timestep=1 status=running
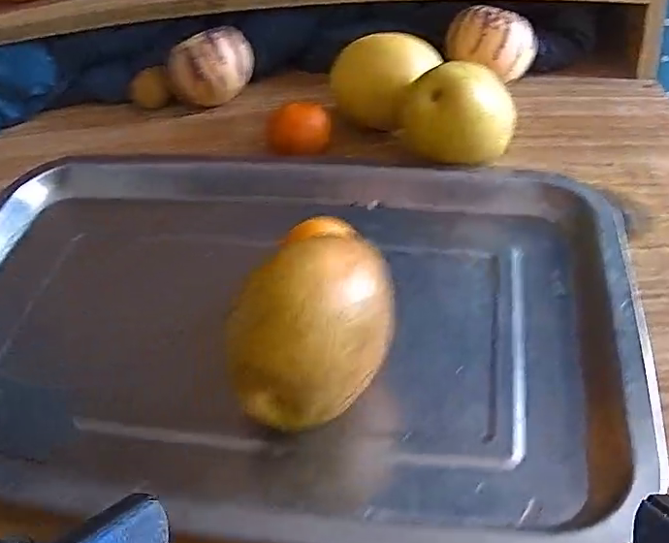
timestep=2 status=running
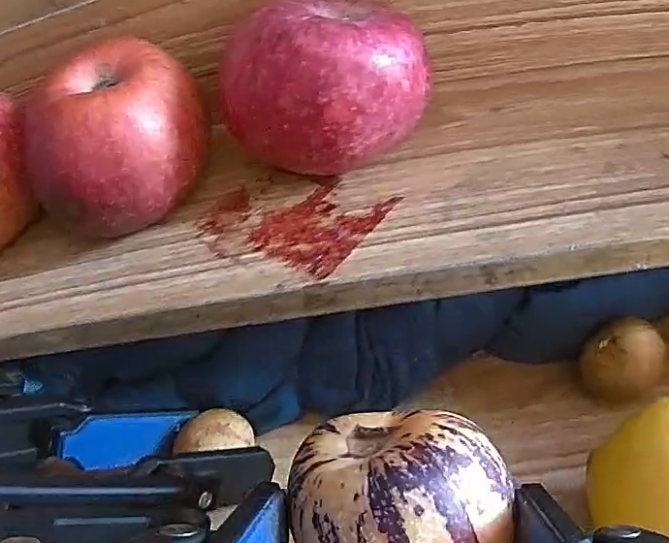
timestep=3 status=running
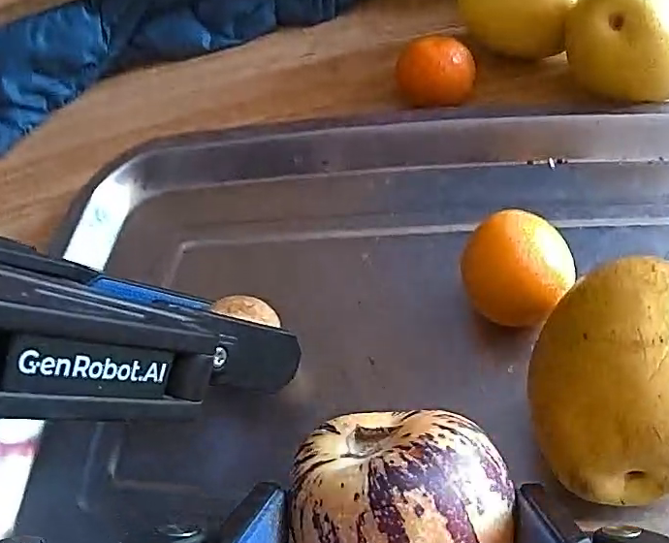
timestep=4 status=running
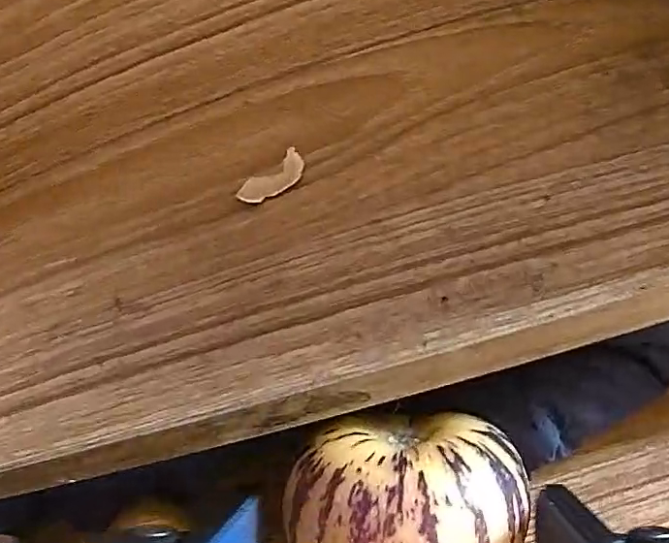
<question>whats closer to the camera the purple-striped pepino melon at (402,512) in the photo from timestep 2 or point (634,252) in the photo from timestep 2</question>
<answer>the purple-striped pepino melon at (402,512) in the photo from timestep 2</answer>
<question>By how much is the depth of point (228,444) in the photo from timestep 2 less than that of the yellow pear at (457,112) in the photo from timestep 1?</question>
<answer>95 mm</answer>
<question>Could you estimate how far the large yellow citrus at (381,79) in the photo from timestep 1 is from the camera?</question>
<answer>369 mm</answer>
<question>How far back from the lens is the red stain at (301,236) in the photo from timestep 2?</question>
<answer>227 mm</answer>
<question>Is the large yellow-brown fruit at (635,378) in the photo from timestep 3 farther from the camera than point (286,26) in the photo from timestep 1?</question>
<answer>no</answer>
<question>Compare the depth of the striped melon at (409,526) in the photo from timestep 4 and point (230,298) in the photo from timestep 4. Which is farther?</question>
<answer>point (230,298) in the photo from timestep 4</answer>
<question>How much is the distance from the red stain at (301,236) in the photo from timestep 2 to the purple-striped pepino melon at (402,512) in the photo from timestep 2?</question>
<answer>121 mm</answer>
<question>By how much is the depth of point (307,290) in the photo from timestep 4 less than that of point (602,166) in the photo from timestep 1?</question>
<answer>209 mm</answer>
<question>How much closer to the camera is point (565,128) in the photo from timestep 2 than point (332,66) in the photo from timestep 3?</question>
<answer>107 mm</answer>
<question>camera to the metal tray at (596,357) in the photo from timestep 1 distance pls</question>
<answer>251 mm</answer>
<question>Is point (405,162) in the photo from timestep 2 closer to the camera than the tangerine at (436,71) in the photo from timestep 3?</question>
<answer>yes</answer>
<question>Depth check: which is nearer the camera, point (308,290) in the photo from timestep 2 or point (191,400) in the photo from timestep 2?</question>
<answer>point (308,290) in the photo from timestep 2</answer>
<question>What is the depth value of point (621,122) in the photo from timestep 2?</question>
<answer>232 mm</answer>
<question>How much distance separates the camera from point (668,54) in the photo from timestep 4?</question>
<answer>157 mm</answer>
